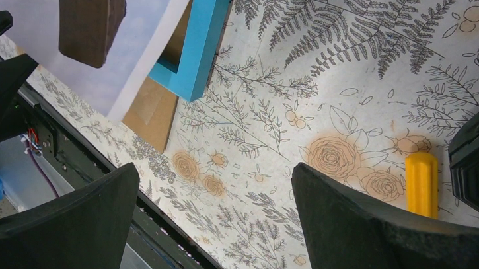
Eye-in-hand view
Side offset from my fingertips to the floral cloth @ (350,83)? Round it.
Something like 10cm right.
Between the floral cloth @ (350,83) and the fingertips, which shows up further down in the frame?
The fingertips are further down in the frame.
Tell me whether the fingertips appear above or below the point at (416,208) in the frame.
In the frame, the fingertips are above the point at (416,208).
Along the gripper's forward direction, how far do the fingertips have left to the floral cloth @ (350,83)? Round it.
7cm.
